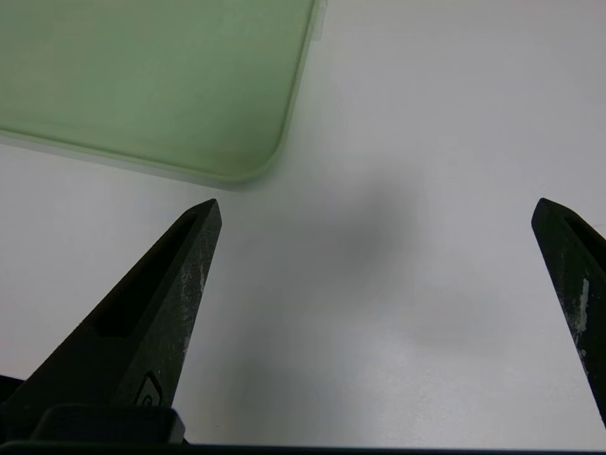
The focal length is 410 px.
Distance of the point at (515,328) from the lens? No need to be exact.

About 24 cm.

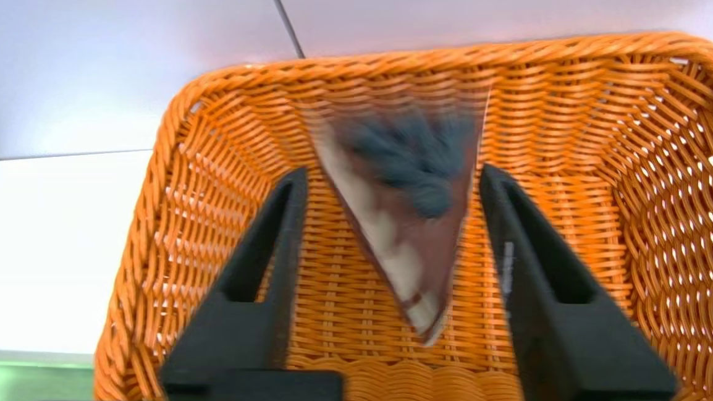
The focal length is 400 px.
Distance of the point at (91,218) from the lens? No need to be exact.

About 33 cm.

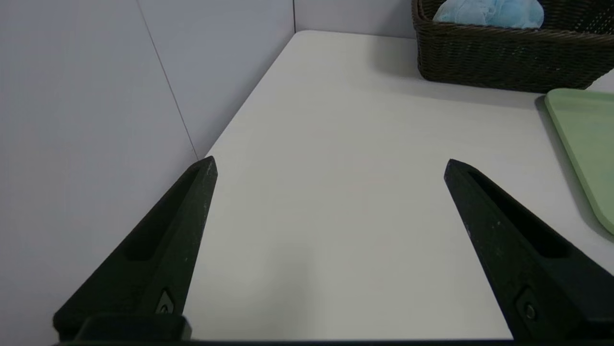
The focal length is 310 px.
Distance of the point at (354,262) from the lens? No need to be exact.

About 28 cm.

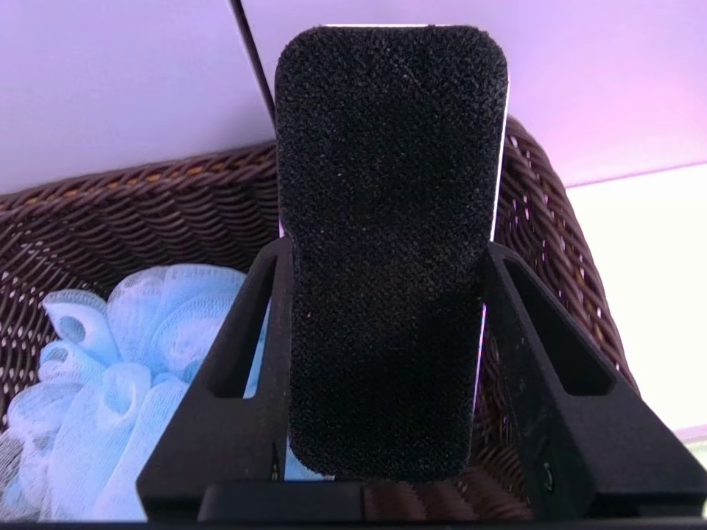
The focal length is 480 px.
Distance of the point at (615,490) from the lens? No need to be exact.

About 7 cm.

